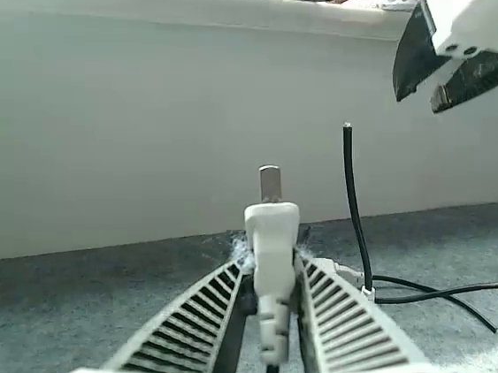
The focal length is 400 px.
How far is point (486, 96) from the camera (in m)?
0.56
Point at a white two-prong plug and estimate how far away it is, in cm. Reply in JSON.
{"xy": [271, 241], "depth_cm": 12.1}
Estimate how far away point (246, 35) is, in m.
0.42
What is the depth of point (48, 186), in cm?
40.0
